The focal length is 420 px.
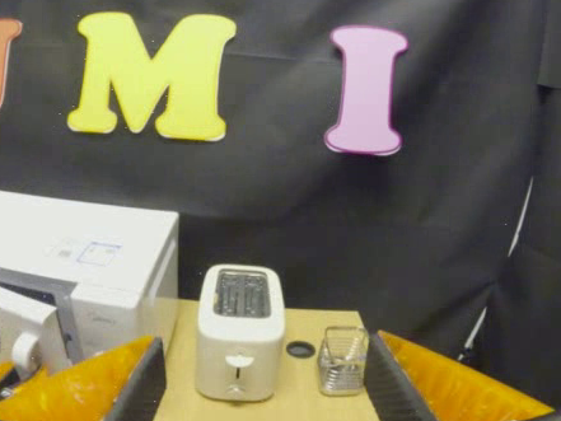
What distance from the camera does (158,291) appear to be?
55.4 centimetres

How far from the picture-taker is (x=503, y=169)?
877mm

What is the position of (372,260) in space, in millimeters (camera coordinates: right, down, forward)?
(217, 134, 939)

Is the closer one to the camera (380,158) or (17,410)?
(17,410)

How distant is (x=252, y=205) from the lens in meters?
0.887

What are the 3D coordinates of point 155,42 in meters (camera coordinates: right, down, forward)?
(-0.268, -0.414, 0.783)

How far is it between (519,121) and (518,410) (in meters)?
0.963

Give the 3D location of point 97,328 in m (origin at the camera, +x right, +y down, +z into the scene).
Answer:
(-0.212, 0.161, 0.424)

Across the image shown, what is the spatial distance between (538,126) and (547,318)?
52.4 cm

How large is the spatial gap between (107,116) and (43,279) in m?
0.531

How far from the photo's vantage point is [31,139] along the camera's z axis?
81.2 cm

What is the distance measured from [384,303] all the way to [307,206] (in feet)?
1.168

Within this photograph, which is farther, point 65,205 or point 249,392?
point 65,205

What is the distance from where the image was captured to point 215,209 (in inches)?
34.89

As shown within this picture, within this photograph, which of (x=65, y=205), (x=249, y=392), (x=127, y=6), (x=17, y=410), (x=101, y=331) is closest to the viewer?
(x=17, y=410)

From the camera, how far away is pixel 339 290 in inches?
37.84

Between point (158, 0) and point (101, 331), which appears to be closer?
point (101, 331)

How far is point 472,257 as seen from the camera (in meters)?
0.950

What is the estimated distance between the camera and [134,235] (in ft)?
1.894

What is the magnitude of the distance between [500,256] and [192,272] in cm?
78.8

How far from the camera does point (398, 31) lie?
0.777m

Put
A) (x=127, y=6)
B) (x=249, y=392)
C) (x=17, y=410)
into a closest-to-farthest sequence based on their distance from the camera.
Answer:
1. (x=17, y=410)
2. (x=249, y=392)
3. (x=127, y=6)

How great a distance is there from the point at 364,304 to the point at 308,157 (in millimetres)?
441
